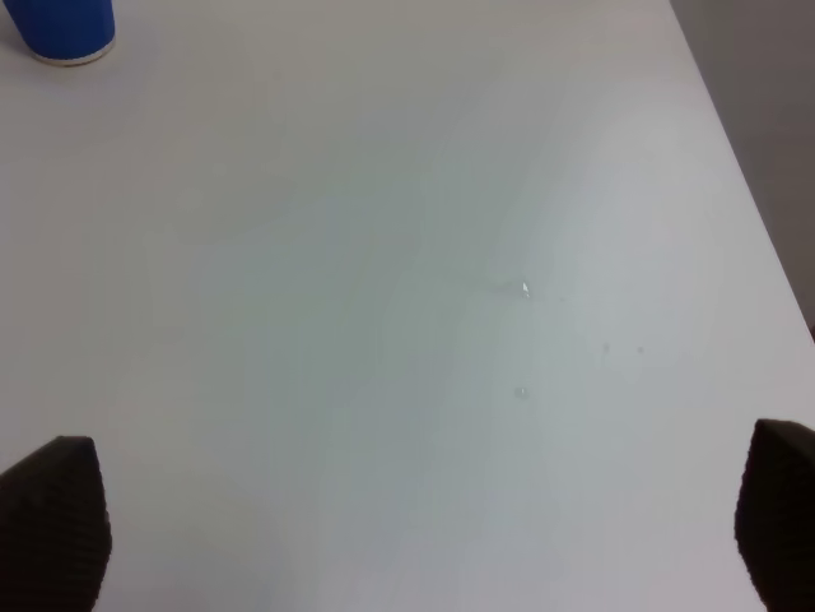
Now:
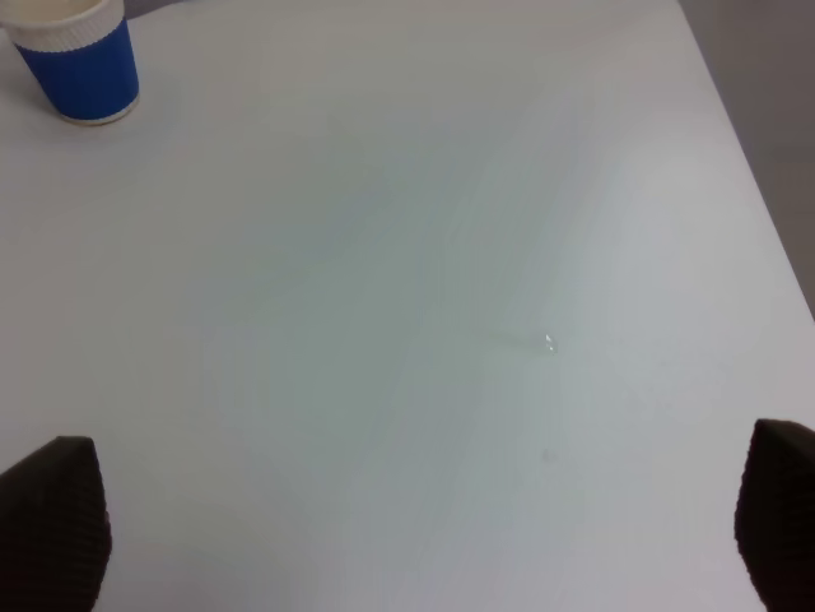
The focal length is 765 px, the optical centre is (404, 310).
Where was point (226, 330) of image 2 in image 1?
[196, 267]
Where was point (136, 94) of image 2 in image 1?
[113, 37]
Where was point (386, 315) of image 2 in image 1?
[361, 258]
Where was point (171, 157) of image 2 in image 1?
[146, 100]
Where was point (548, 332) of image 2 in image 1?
[523, 279]
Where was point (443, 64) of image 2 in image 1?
[425, 26]
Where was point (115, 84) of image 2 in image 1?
[91, 25]
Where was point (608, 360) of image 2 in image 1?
[582, 307]
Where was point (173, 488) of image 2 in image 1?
[137, 416]
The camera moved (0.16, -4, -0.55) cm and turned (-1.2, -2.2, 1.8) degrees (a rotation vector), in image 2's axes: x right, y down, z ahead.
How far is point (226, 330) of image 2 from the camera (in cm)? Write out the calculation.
Match in image 1: (196, 267)
Lens distortion: small
With the camera's turn undone = (196, 267) rotated by (1.2, 2.2, -1.8) degrees = (226, 257)
Shift in y = 257 - 330 = -73 px
Pixels from centre = 257 - 310 = -53 px
Depth = (focal length * move down - pixels from centre * move ahead) / shift = (765 * (-4) - (-53) * (-0.55)) / (-73) = (-3060 - 29.15) / (-73) = -3089.15 / (-73) = 42.3 cm
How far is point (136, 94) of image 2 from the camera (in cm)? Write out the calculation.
Match in image 1: (113, 37)
Lens distortion: small
With the camera's turn undone = (113, 37) rotated by (1.2, 2.2, -1.8) degrees = (136, 32)
Shift in y = 32 - 94 = -62 px
Pixels from centre = 32 - 310 = -278 px
Depth = (focal length * move down - pixels from centre * move ahead) / shift = (765 * (-4) - (-278) * (-0.55)) / (-62) = (-3060 - 152.9) / (-62) = -3212.9 / (-62) = 51.8 cm
